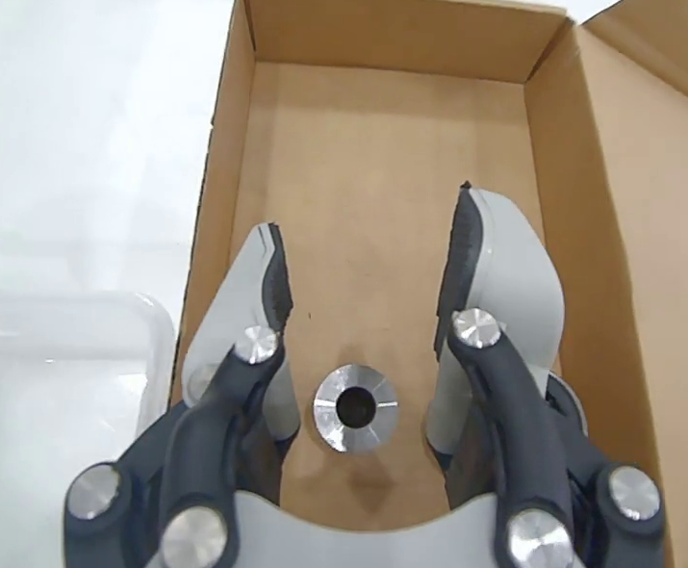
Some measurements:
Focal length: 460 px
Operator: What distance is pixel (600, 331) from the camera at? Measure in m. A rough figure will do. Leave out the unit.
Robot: 0.24
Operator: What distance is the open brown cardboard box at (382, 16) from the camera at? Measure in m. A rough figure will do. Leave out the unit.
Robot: 0.28
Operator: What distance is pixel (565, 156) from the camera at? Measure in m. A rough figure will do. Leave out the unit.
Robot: 0.27
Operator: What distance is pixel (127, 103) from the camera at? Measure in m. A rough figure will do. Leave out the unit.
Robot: 0.31
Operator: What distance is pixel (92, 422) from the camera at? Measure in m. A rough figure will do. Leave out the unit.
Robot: 0.26
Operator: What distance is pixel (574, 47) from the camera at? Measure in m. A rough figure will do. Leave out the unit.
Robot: 0.26
